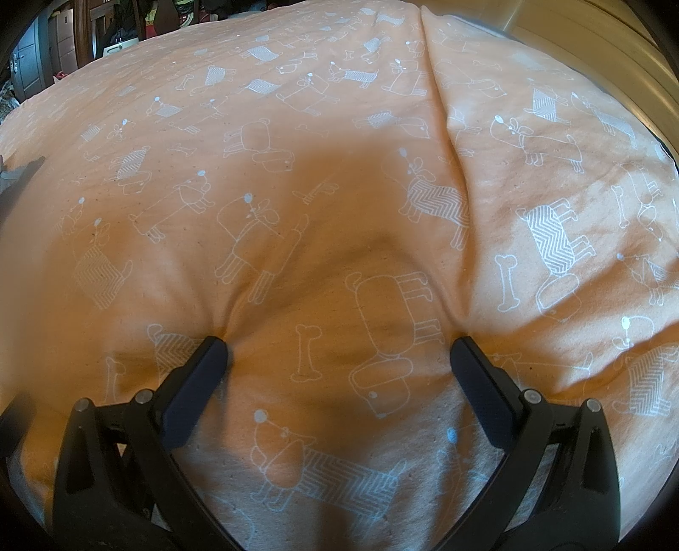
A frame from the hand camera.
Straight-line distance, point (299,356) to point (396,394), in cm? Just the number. 5
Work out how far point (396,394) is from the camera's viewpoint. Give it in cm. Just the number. 11
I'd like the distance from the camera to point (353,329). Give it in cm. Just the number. 12
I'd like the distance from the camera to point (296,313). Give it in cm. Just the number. 12
